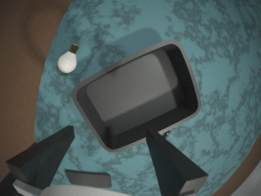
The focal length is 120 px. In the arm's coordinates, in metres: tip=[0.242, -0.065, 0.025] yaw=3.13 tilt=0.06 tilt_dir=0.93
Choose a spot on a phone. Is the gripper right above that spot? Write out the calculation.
Phone: at (89, 178)
Where the gripper would land: (115, 106)
Gap right in the picture ≈ -0.079 m
Gap up in the picture ≈ -0.229 m
Picture right, in the arm's axes = (cos(yaw), sin(yaw)) = (cos(3.13), sin(3.13)) = (-1.000, 0.012)
Picture up, in the arm's axes = (-sin(yaw), cos(yaw)) = (-0.012, -1.000)
Move = gap right × picture right + gap up × picture up = -0.079 × (-1.000, 0.012) + (-0.229) × (-0.012, -1.000) = (0.082, 0.228) m
New position = tip + move = (0.242, -0.065) + (0.082, 0.228) = (0.324, 0.163) m
Length of the move = √(0.082² + 0.228²) = 0.242 m
Lined up (within 0.02 m)? 0.242 ≥ 0.02, so no
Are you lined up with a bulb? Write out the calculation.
Bulb: at (68, 60)
Where the gripper would land: (115, 106)
Gap right in the picture ≈ -0.083 m
Gap up in the picture ≈ 0.092 m
Picture right, in the arm's axes = (cos(yaw), sin(yaw)) = (cos(3.13), sin(3.13)) = (-1.000, 0.012)
Picture up, in the arm's axes = (-sin(yaw), cos(yaw)) = (-0.012, -1.000)
Move = gap right × picture right + gap up × picture up = -0.083 × (-1.000, 0.012) + 0.092 × (-0.012, -1.000) = (0.082, -0.093) m
New position = tip + move = (0.242, -0.065) + (0.082, -0.093) = (0.324, -0.158) m
Length of the move = √(0.082² + (-0.093)²) = 0.124 m
Lined up (within 0.02 m)? 0.124 ≥ 0.02, so no
